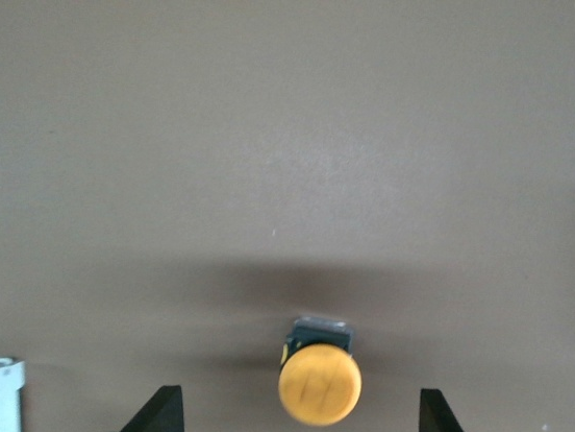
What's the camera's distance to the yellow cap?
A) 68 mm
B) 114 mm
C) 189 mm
C)
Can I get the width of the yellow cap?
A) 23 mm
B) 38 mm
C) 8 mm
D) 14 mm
B)
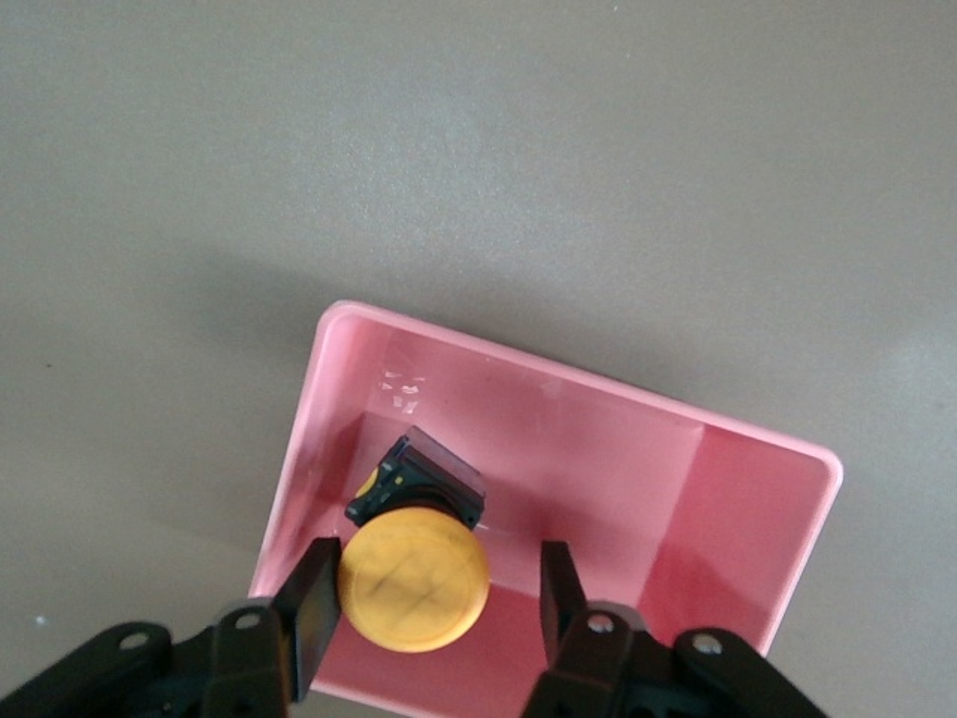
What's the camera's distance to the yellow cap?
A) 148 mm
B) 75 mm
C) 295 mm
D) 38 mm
A)
